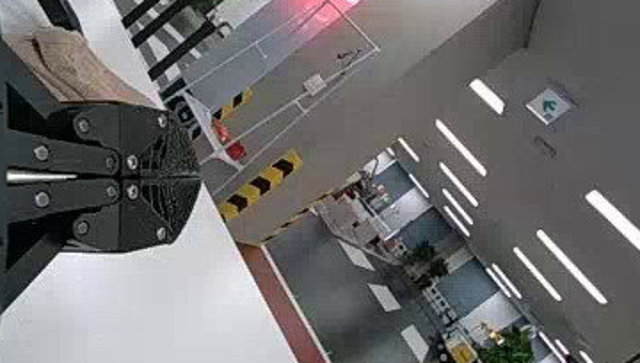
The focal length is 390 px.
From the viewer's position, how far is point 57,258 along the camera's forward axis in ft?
1.138

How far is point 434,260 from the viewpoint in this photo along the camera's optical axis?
12.792 m

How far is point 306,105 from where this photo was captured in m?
2.546

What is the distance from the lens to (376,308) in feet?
19.777

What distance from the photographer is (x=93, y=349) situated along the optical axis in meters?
0.319

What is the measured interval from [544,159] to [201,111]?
359.2cm

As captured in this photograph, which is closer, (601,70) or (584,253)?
(601,70)

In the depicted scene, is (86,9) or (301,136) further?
(301,136)

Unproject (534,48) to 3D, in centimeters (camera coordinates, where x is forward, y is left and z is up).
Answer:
(293.6, -167.2, 103.5)

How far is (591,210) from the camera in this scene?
3.935 m

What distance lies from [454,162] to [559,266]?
8.585 feet

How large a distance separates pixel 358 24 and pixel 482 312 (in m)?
12.042

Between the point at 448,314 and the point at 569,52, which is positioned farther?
the point at 448,314

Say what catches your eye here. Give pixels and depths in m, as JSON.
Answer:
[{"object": "grey ceiling", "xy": [621, 96], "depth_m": 2.459}]

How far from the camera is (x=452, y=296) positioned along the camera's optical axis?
41.317 feet

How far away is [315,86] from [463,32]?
0.988 m

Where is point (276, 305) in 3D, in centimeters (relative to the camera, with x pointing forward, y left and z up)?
(279.5, 31.3, -88.8)

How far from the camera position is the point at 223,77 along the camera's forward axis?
109.30 inches
